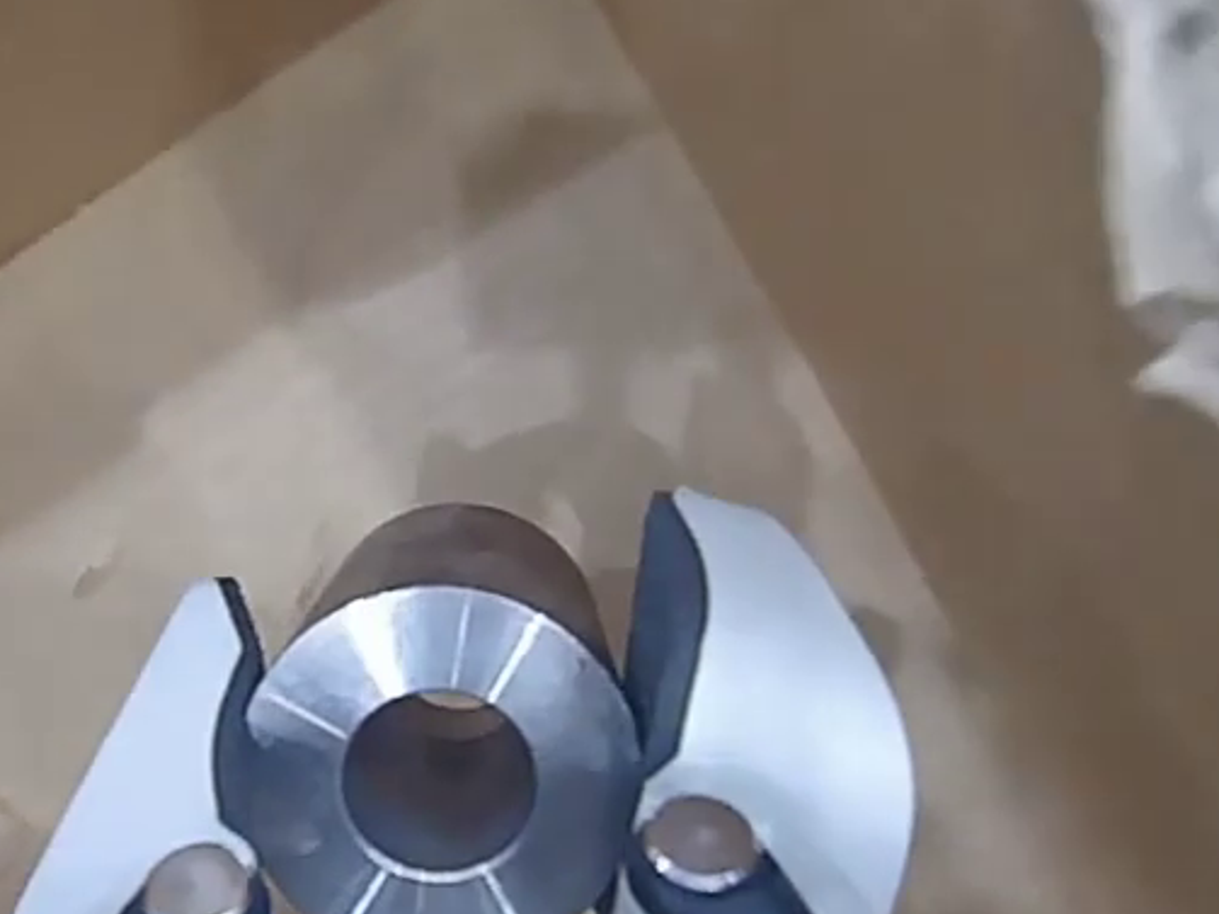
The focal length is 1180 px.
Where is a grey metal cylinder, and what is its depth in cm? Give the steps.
Position in the image: (437, 738)
Endpoints: (248, 724), (635, 743)
Apparent size = √((635 − 248)² + (743 − 724)²) = 387 px
Real size ≈ 3.4 cm
Distance from the camera = focal length × real size / apparent size = 1180 × 3.4 / 387 = 10.4 cm
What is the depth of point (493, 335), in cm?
21.7
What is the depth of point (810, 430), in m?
0.210
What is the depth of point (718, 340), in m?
0.211
